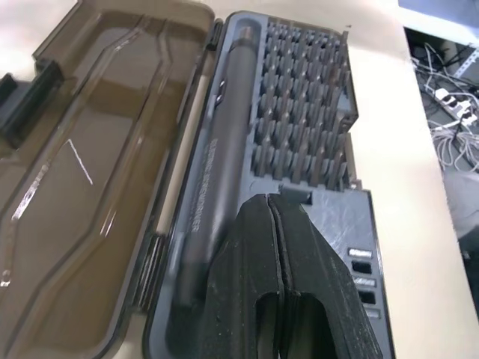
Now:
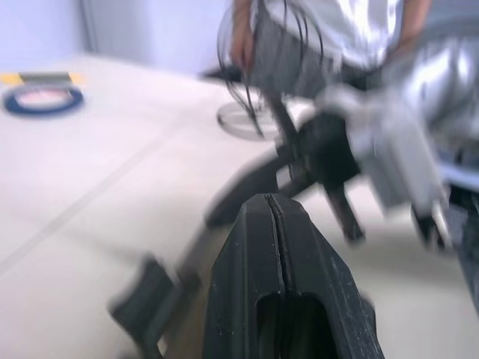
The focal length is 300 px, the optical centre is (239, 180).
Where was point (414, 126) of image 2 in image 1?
out of view
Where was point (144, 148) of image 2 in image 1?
out of view
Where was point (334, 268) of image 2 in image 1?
on the gripper
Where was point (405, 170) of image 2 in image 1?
out of view
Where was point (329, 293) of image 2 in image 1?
on the gripper
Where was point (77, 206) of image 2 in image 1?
out of view
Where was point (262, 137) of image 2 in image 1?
out of view
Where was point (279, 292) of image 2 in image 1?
on the gripper
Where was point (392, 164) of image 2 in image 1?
out of view
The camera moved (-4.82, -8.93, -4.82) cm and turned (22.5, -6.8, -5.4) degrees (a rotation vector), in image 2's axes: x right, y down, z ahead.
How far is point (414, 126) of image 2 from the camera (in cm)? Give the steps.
In image 1: out of view, so can't triangulate
Estimated depth: about 12.1 cm
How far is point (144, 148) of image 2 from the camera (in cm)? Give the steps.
In image 1: out of view, so can't triangulate
Estimated depth: about 41.7 cm
